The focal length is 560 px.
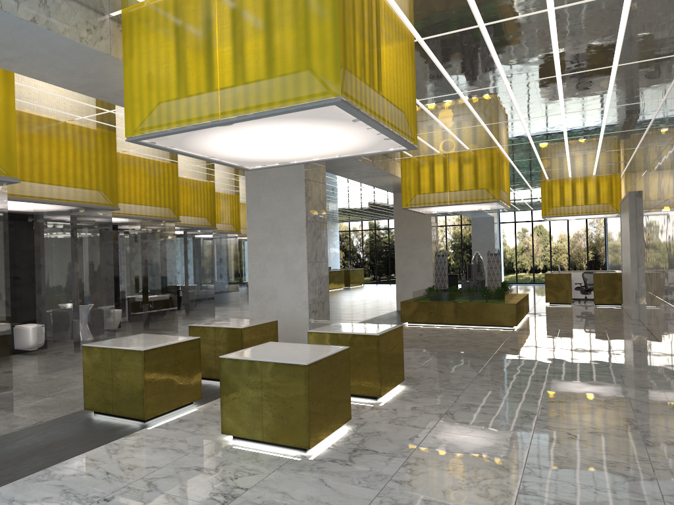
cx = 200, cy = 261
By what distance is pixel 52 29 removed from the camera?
700 cm

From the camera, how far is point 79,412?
9.29 metres

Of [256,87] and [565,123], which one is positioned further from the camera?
[565,123]

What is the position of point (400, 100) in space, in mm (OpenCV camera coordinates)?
(2874, -2306, 8049)

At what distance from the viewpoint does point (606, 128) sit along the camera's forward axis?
1575cm

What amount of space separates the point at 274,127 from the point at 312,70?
114 cm

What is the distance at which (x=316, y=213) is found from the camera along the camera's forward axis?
13.9 meters

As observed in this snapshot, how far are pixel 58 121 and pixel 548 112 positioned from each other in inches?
467

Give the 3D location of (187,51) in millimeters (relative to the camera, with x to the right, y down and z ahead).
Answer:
(-158, -2656, 7117)

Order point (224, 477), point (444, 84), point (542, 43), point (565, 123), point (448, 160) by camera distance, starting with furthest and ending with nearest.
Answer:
point (448, 160) → point (565, 123) → point (444, 84) → point (542, 43) → point (224, 477)

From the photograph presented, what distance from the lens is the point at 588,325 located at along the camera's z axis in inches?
739

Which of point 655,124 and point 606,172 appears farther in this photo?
point 606,172

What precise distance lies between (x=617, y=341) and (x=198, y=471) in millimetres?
14224

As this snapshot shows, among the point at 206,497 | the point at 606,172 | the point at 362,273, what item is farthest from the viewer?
the point at 362,273

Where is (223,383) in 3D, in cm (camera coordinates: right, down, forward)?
(30, 166, 759)

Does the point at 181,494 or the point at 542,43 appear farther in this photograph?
the point at 542,43

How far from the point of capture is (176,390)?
904 centimetres

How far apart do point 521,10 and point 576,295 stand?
25.9m

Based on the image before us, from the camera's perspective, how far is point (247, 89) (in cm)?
664

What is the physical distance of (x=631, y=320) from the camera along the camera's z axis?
19719mm

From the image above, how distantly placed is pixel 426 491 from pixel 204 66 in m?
5.45

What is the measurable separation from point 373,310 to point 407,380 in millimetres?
15252

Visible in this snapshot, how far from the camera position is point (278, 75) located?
641 cm
